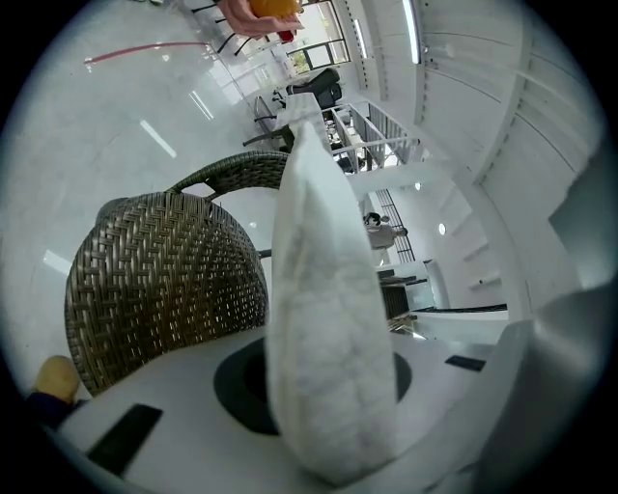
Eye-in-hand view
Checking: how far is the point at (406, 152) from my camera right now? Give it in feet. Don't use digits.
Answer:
five feet
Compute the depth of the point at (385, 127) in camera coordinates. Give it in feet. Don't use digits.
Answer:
six feet
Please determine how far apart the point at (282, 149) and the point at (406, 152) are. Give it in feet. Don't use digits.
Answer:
six feet
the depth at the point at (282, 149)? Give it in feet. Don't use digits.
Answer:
five feet
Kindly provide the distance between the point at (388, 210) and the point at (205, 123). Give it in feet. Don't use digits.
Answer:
twenty-six feet
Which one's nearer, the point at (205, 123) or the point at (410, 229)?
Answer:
the point at (205, 123)
